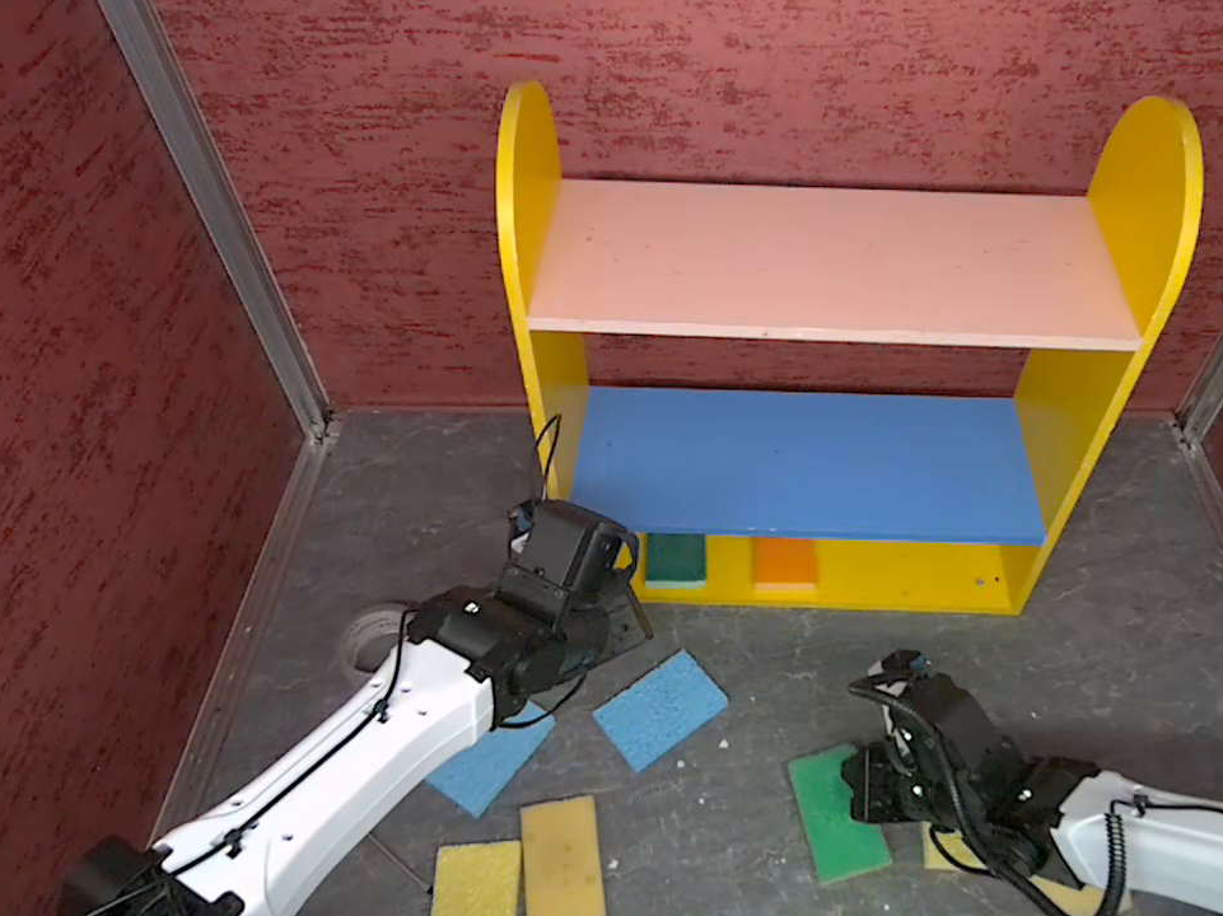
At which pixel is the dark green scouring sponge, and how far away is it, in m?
(676, 561), 1.056 m
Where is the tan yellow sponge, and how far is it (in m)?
(560, 841), 0.858 m
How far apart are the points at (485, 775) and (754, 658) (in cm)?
30.2
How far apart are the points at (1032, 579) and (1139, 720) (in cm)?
18.0
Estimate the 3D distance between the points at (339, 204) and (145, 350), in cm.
26.4
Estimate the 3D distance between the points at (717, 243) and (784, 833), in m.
0.55
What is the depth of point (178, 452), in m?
0.97
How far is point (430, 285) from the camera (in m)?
1.12
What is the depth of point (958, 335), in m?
0.73
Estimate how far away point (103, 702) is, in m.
0.85
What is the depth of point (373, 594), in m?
1.05
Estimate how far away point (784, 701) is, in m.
0.97
